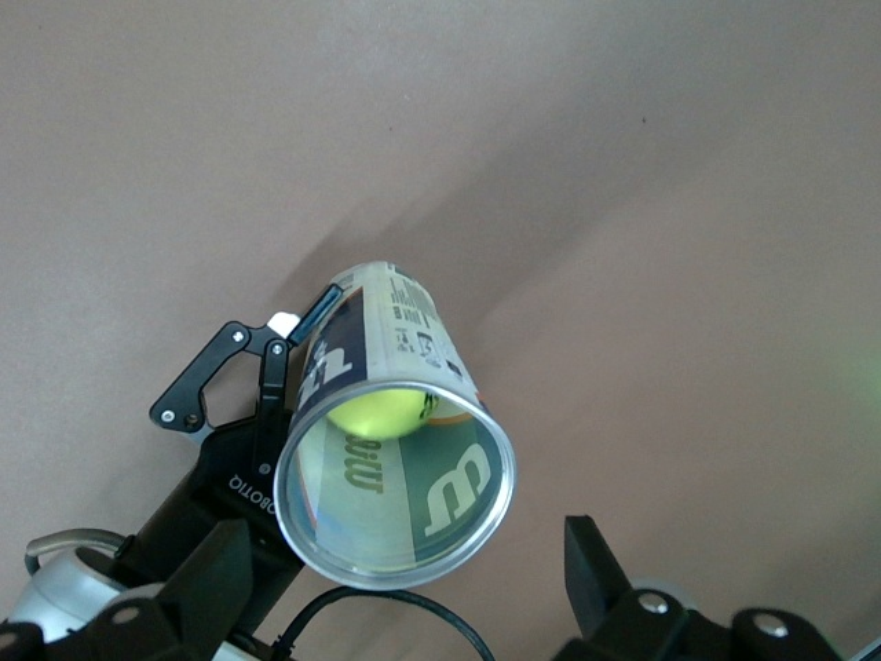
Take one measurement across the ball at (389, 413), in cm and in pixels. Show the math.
True size ≈ 4.9 cm
Edge pixels: (333, 423), (436, 405)
Size in pixels = √((436 − 333)² + (423 − 405)²) = 105 px
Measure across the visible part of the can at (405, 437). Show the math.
True size ≈ 11.6 cm
Edge pixels: (367, 588), (437, 316)
Size in pixels = √((437 − 367)² + (588 − 316)²) = 281 px
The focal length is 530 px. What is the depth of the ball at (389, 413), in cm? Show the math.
Depth = focal length × true size ÷ size in pixels = 530 × 4.9 ÷ 105 = 24.7 cm
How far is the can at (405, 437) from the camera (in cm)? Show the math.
Depth = focal length × true size ÷ size in pixels = 530 × 11.6 ÷ 281 = 21.9 cm
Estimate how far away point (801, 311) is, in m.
0.422
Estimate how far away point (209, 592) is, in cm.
12.2
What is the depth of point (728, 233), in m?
0.388
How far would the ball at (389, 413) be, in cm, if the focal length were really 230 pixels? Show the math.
Depth = focal length × true size ÷ size in pixels = 230 × 4.9 ÷ 105 = 10.7 cm
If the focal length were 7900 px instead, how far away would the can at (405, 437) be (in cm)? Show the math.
Depth = focal length × true size ÷ size in pixels = 7900 × 11.6 ÷ 281 = 326.1 cm
